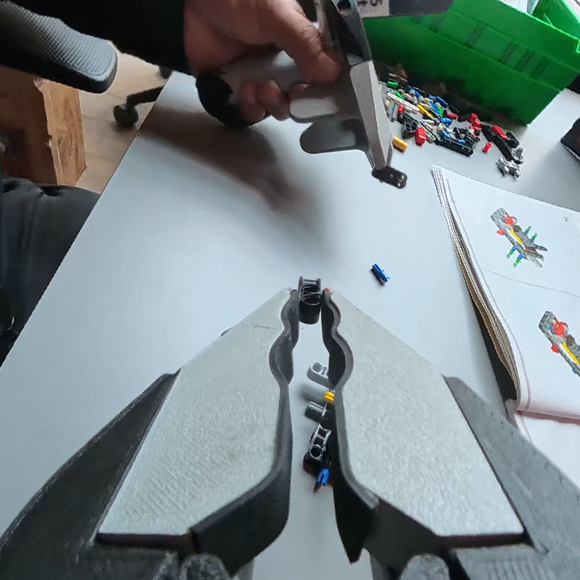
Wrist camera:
1. depth of the point at 6,173
[a] 74.2 centimetres
[b] 107.4 centimetres
b
2. If you measured straight from the point at 273,267 to the point at 6,173 with a ruler, what would you get?
[a] 104.9 centimetres
[b] 61.7 centimetres
a
3. Checking: how far is the point at 200,178 from my camera right now?
[a] 53.2 centimetres
[b] 88.7 centimetres
[c] 19.1 centimetres
[d] 31.9 centimetres
d
4. Order the point at 334,450 and the point at 273,267 by distance to the camera: which is closest?
[a] the point at 273,267
[b] the point at 334,450
b
5. Depth estimate for the point at 523,149, please.
[a] 53.8 centimetres
[b] 15.9 centimetres
[c] 35.8 centimetres
[d] 23.9 centimetres
a
6. Quick one: the point at 85,316 or the point at 187,167, which is farther out from the camera?
[a] the point at 187,167
[b] the point at 85,316
a
